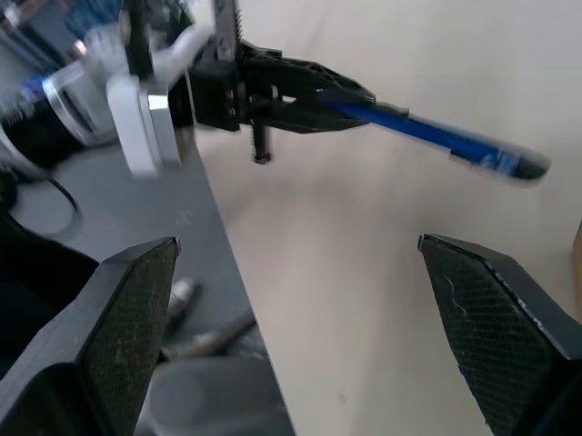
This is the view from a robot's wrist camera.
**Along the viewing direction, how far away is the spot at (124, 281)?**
Estimated at 6.8 centimeters.

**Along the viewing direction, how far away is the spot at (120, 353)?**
Estimated at 6.5 centimeters.

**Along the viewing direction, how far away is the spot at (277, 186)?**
Estimated at 27.0 centimeters.

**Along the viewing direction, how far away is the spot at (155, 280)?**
Estimated at 8.4 centimeters.

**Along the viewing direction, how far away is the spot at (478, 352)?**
Estimated at 7.4 centimeters.

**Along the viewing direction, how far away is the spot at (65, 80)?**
Estimated at 23.6 centimeters.

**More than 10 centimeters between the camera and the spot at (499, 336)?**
Nope

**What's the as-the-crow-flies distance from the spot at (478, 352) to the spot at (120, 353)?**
That's roughly 7.1 centimeters.

